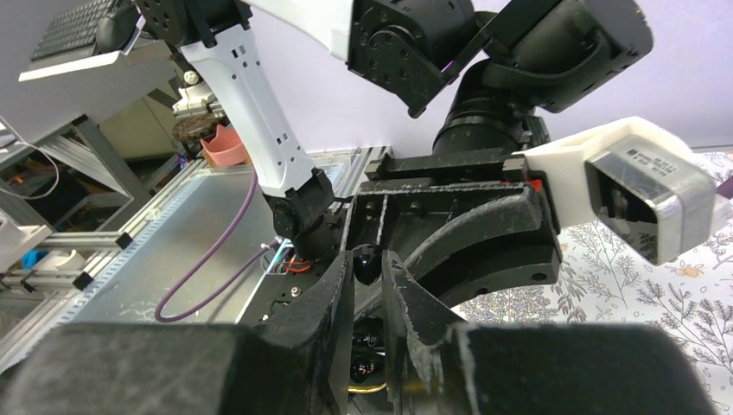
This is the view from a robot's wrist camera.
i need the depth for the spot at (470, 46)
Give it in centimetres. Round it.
roughly 22 centimetres
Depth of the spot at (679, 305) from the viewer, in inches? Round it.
roughly 15 inches
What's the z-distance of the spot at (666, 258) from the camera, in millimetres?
roughly 154 millimetres
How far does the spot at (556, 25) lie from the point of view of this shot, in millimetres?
roughly 187 millimetres
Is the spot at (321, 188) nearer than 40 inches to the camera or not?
yes
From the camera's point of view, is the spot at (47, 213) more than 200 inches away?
no
